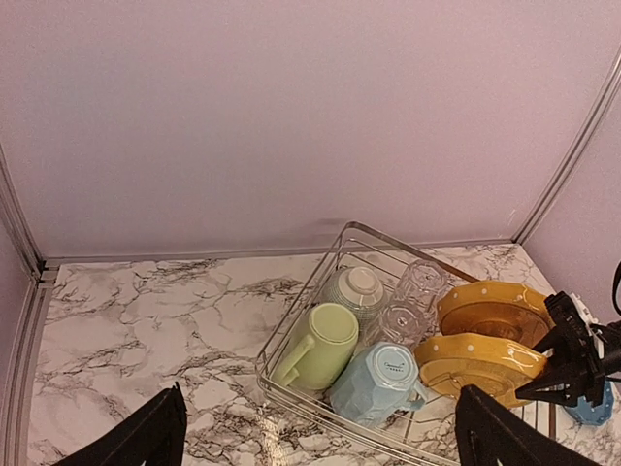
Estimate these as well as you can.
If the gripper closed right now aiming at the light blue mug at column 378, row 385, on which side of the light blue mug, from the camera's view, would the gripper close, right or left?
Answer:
left
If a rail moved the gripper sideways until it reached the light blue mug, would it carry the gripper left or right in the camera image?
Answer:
right
